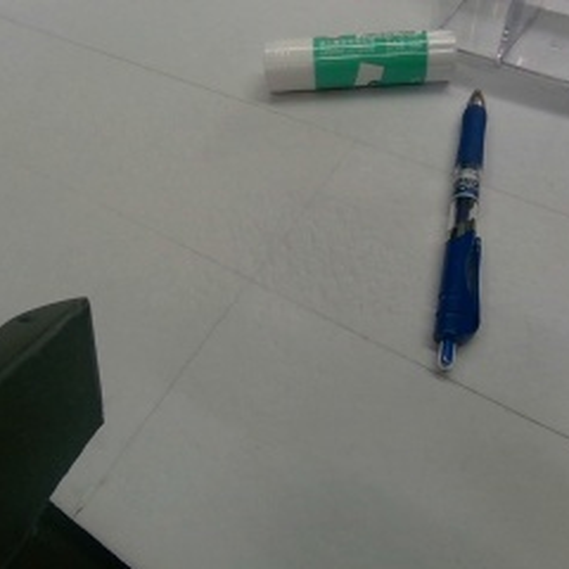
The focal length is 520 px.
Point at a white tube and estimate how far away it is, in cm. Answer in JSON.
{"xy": [399, 58], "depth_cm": 25.7}
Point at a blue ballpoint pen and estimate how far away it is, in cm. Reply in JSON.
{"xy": [458, 316], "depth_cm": 19.3}
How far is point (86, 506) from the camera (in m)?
0.179
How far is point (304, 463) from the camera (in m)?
0.180
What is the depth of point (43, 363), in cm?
7.2
